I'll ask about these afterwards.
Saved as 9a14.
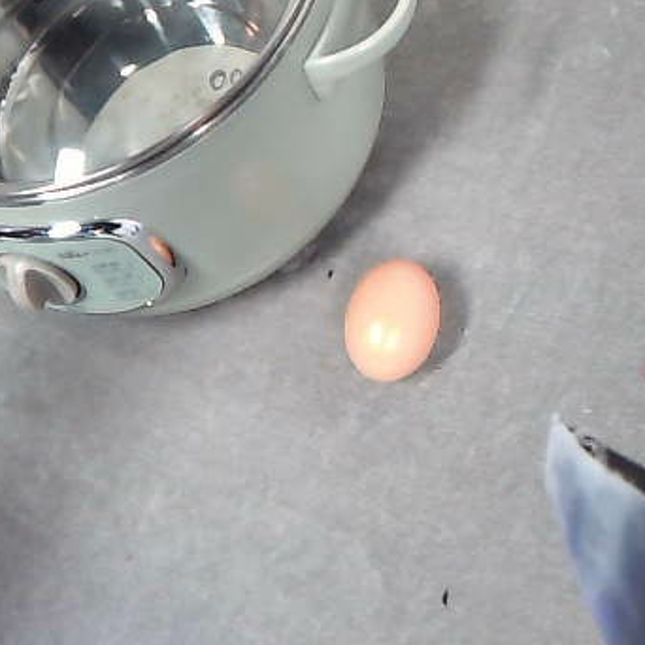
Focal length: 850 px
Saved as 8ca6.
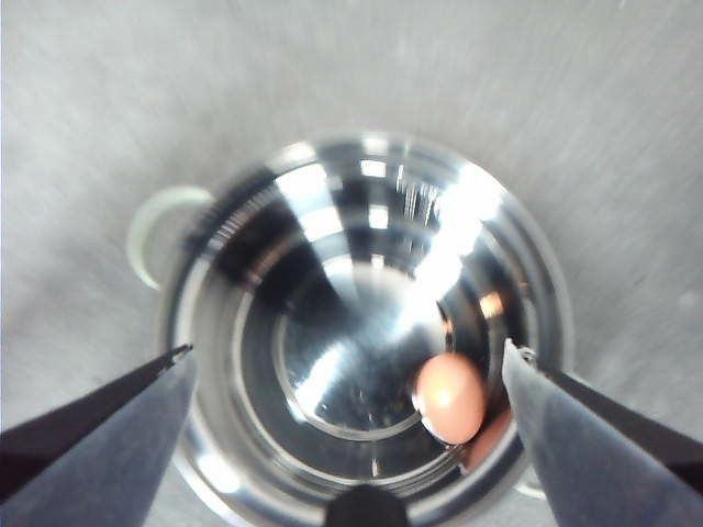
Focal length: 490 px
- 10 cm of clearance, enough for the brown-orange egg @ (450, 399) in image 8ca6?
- yes
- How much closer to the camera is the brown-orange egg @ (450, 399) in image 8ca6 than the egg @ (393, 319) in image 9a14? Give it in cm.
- 6.6 cm
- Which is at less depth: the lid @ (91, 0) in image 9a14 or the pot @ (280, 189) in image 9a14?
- the pot
